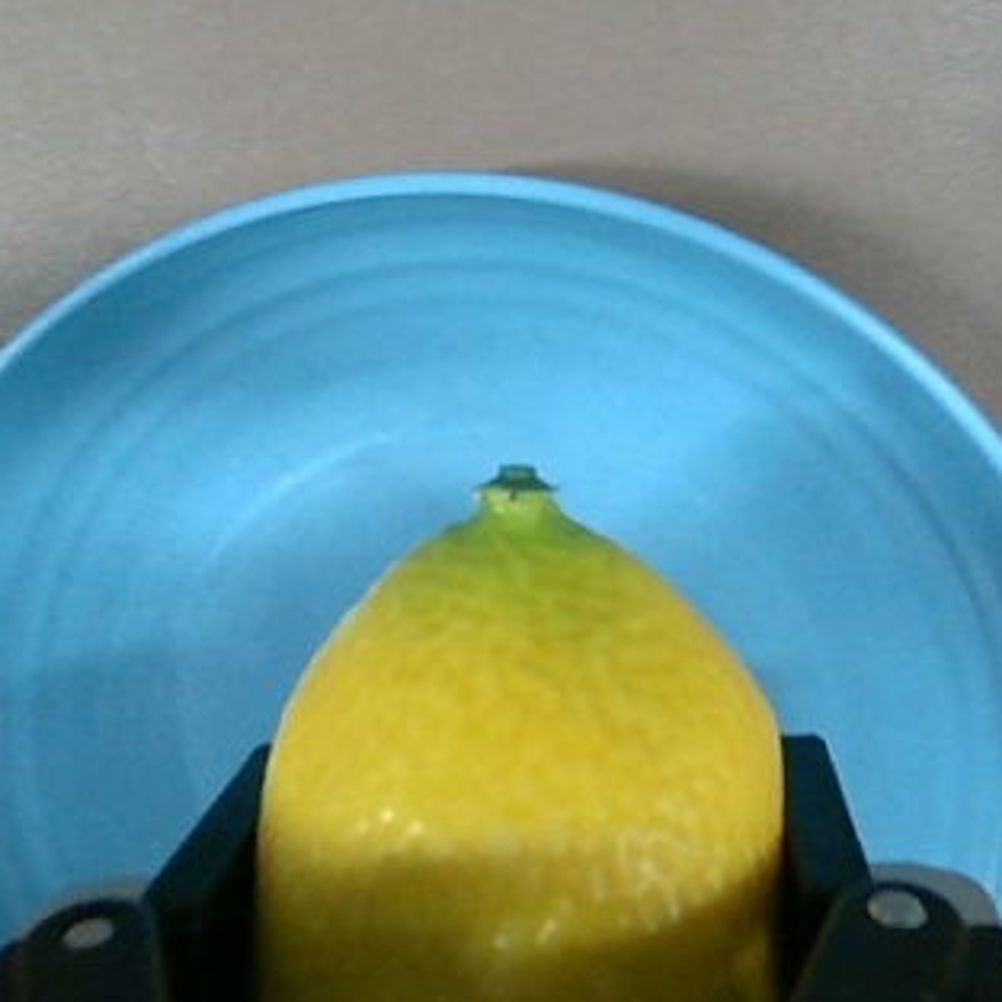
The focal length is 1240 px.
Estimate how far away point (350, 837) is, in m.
0.114
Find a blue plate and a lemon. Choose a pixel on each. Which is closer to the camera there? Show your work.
Blue plate: at (123, 539), depth ≈ 19.9 cm
Lemon: at (523, 827), depth ≈ 11.0 cm
Depths: 11.0 < 19.9
Closer to the camera: lemon
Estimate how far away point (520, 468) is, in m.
0.157
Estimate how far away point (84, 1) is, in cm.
19.9
